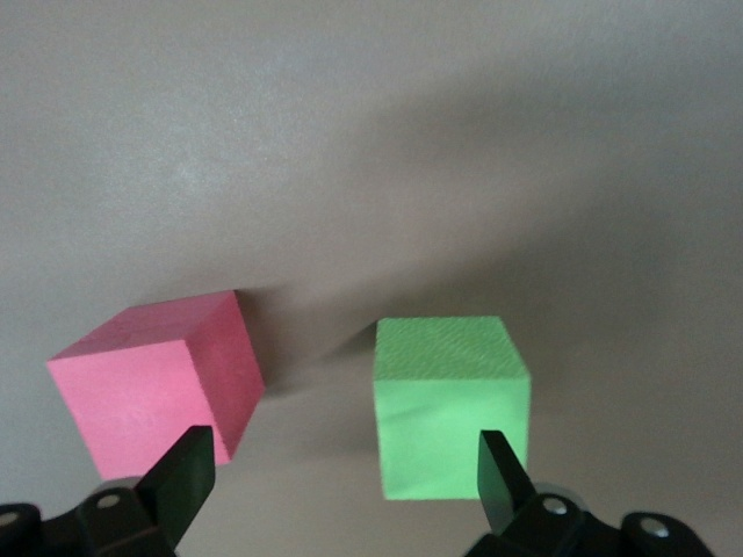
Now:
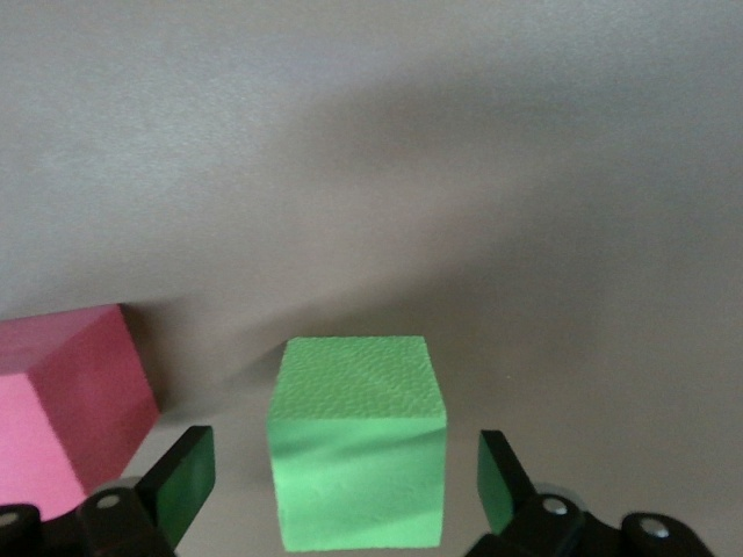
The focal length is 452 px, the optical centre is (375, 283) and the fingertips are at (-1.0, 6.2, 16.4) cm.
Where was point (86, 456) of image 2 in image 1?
[222, 414]
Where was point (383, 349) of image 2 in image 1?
[464, 327]
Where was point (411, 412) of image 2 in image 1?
[498, 375]
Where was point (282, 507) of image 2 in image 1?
[384, 459]
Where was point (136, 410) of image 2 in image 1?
[248, 381]
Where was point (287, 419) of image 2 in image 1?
[391, 380]
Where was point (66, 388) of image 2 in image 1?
[206, 356]
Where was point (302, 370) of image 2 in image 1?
[396, 344]
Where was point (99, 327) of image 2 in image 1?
[222, 309]
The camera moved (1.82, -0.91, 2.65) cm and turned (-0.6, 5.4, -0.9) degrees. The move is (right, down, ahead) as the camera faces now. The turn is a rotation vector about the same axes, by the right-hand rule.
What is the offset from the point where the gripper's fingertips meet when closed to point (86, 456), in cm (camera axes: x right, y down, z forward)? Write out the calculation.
In image 1: (222, 414)
Lens distortion: small
Corrected for the turn = (222, 414) rotated by (0.6, -5.4, 0.9) degrees = (171, 411)
Parallax in x = 171 - 86 = 85 px
Pixels from centre = 171 - 375 = -204 px
Depth = (focal length × move right - pixels from centre × move ahead) / parallax = (452 × 1.82 - (-204) × 2.65) / 85 = (822.64 - (-540.6)) / 85 = 1363.24 / 85 = 16.0 cm
Right of the camera ≈ -10.4 cm
Down from the camera ≈ 6.2 cm
Offset = (right, down, depth) - fingertips = (-10.4, 6.2, 16.0) - (-1.0, 6.2, 16.4) = (-9.4, 0.0, -0.4) cm
Would closing now pinch that exact spot? no
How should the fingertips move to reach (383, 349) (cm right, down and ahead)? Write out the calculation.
In image 1: (464, 327)
Lens distortion: small
Corrected for the turn = (464, 327) rotated by (0.6, -5.4, 0.9) degrees = (420, 323)
Parallax in x = 420 - 383 = 37 px
Pixels from centre = 420 - 375 = 45 px
Depth = (focal length × move right - pixels from centre × move ahead) / parallax = (452 × 1.82 - 45 × 2.65) / 37 = (822.64 - 119.25) / 37 = 703.39 / 37 = 19.0 cm
Right of the camera = (x - centre x) × depth / focal length = (383 - 375) × 19.0 / 452 = 0.3 cm
Down from the camera = (y - centre y) × depth / focal length = (349 - 283) × 19.0 / 452 = 2.8 cm
Offset = (right, down, depth) - fingertips = (0.3, 2.8, 19.0) - (-1.0, 6.2, 16.4) = (1.3, -3.4, 2.6) cm
Would closing now pinch that exact spot? no
